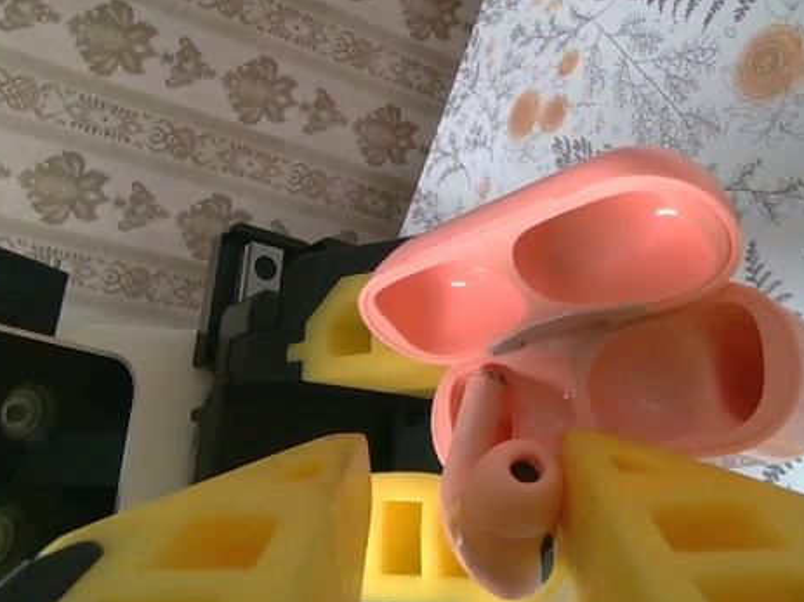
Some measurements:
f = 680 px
### How much do the fingers need to go left or right to get in line with the coral-pink earbud at <506, 514>?
right by 0.2 inches

### What is the distance between the camera and the coral-pink earbud at <506, 514>?
about 3.3 inches

